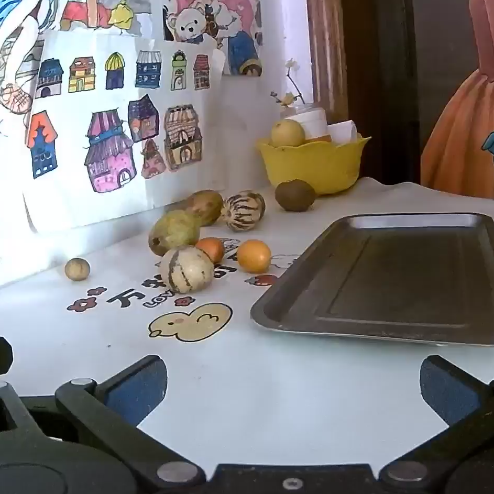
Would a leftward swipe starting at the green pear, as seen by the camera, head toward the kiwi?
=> No.
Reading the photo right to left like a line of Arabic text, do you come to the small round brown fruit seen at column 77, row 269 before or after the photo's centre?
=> After.
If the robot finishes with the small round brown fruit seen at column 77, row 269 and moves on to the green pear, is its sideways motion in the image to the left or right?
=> Right.
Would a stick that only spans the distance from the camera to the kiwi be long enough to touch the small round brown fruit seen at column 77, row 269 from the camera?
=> Yes.
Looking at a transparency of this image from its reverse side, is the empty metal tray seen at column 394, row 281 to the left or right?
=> Left.
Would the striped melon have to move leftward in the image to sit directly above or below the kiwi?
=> No.
